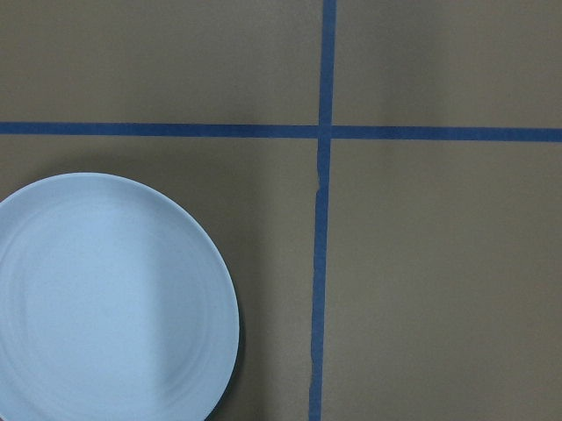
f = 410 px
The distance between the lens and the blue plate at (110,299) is 0.332 m.
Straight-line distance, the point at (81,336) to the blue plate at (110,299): 0.040 m.
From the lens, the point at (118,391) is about 0.334 m away.
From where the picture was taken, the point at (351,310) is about 0.323 m away.
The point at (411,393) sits 0.326 m from the camera.
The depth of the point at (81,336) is 0.334 m.
